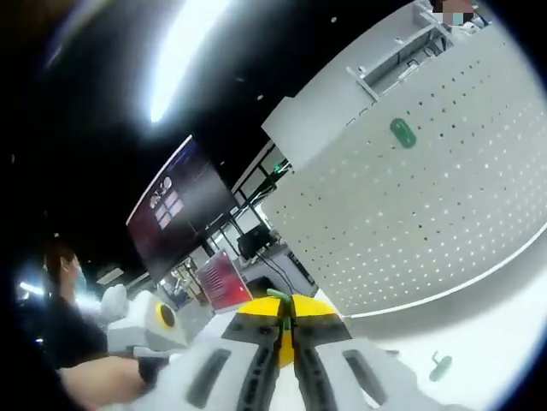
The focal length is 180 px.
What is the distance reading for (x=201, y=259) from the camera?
422.2 centimetres

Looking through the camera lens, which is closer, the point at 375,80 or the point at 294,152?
the point at 375,80

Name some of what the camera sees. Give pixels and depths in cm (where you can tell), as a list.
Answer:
- pegboard [427, 205]: 21.0 cm
- green hook [279, 297]

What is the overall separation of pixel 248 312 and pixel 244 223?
217.70 inches

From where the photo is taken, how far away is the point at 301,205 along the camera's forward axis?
34.3cm

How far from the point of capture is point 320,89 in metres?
2.359

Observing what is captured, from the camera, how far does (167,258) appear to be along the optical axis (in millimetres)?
630

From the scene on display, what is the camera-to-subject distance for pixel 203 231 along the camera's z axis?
0.591 metres

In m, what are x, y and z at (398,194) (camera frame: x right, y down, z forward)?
(0.173, -0.023, 0.233)

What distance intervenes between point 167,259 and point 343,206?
71.2 centimetres

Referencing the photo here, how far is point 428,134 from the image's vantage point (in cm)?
17.3

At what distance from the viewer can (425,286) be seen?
0.249m

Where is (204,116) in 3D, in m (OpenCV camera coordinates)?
(-1.078, -1.271, 2.058)

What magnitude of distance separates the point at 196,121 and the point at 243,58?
3.425ft

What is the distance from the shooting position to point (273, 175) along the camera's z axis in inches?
167.02

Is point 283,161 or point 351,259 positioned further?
point 283,161

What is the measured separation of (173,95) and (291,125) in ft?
6.297

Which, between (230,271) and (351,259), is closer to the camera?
(351,259)
